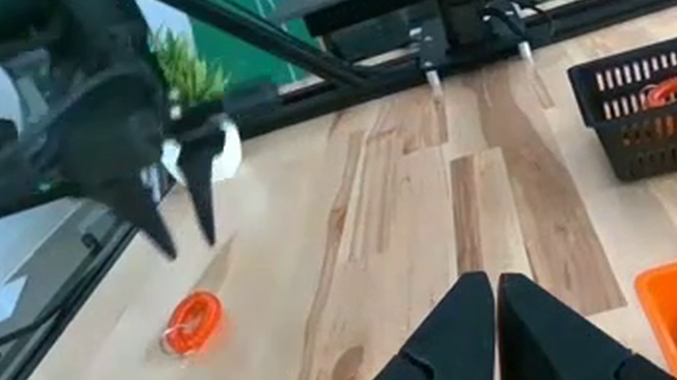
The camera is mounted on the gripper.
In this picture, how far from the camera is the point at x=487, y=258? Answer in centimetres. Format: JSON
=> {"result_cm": 39.6}
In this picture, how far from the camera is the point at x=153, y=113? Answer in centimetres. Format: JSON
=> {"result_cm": 36.2}
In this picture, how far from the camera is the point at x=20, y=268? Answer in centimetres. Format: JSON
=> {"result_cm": 345.2}
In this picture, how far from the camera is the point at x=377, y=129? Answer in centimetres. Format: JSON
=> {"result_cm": 66.3}
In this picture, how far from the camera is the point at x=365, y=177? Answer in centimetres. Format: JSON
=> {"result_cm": 57.7}
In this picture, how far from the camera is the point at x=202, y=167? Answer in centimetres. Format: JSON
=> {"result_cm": 42.8}
